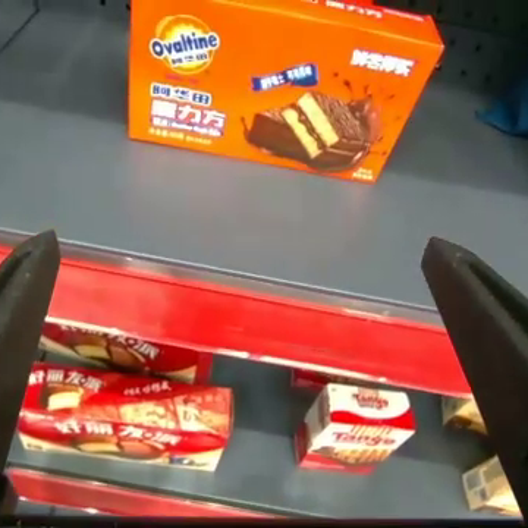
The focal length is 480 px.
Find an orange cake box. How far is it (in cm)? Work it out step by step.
Location: (279, 88)
Endpoints: (128, 78), (421, 94)
Size in the image = sqrt((421 - 128)^2 + (94 - 78)^2) = 293 px
Actual size: about 18.0 cm
Distance = focal length * actual size / size in the image = 480 * 18.0 / 293 = 29.5 cm
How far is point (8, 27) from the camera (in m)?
0.42
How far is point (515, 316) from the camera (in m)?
0.09
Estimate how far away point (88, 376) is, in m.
0.53
